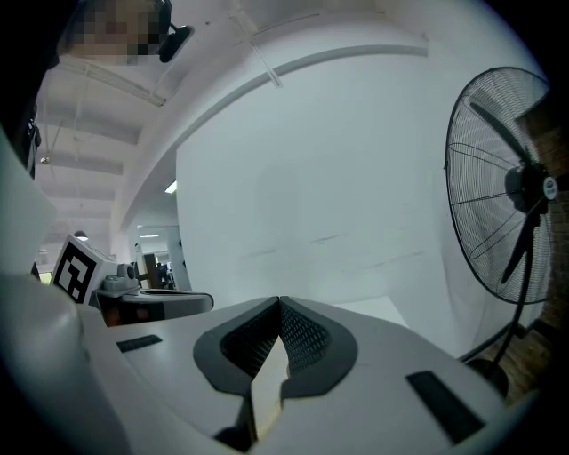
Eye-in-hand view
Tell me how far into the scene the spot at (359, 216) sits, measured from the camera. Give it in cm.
Around 48.1 cm

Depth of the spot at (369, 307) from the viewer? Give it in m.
Around 0.404 m

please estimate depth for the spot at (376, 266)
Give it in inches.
Around 17.9 in

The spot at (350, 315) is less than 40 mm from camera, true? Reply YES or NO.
NO

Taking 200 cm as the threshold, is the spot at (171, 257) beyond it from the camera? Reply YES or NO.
YES

